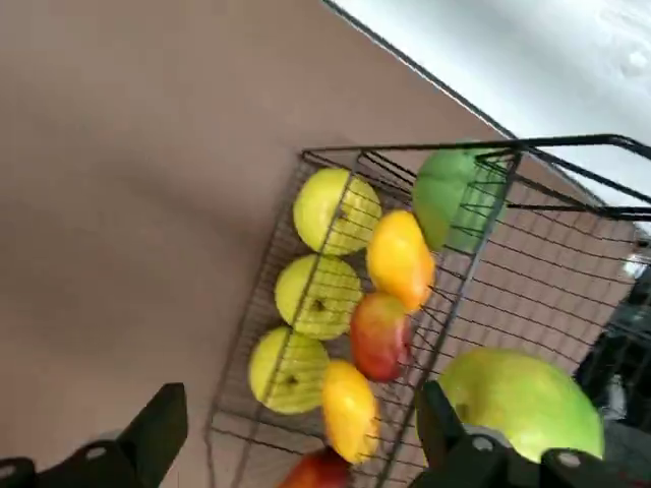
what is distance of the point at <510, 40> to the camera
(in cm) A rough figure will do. 58
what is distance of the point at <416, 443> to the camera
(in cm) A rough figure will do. 63
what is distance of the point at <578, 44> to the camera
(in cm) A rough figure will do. 59
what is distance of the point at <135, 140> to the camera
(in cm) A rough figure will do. 53
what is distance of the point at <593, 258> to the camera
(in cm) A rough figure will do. 63
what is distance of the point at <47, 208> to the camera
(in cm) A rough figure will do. 53
